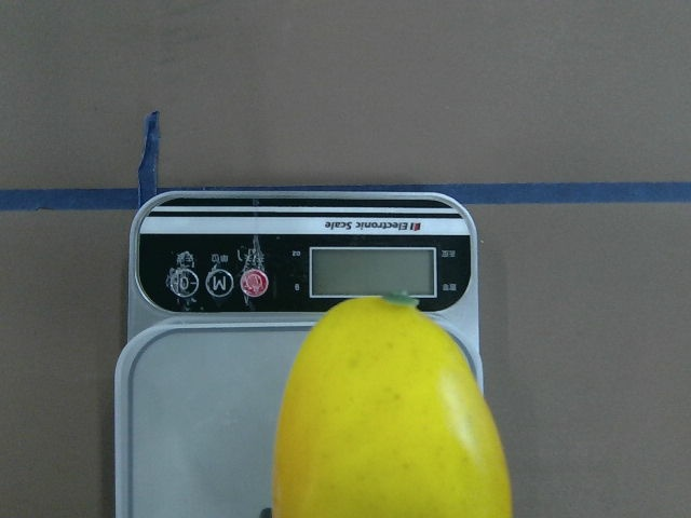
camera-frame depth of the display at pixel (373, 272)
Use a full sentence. From where the picture was taken, the display at pixel (373, 272) is about 21.1 cm away.
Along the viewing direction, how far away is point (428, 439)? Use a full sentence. Along the camera's viewing axis, point (428, 439) is 11.9 cm out.
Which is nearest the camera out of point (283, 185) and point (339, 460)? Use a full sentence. Checking point (283, 185) against point (339, 460), the one with less depth is point (339, 460).
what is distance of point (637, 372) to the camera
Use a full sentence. In this image, the depth of point (637, 372) is roughly 23.7 cm.
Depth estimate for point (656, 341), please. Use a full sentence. Point (656, 341) is at a depth of 23.8 cm.
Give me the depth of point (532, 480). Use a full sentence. The camera depth at point (532, 480) is 23.2 cm.
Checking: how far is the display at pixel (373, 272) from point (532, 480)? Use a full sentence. The distance separating the display at pixel (373, 272) and point (532, 480) is roughly 12.5 cm.
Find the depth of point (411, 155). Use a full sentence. Along the camera's viewing axis, point (411, 155) is 23.5 cm out.
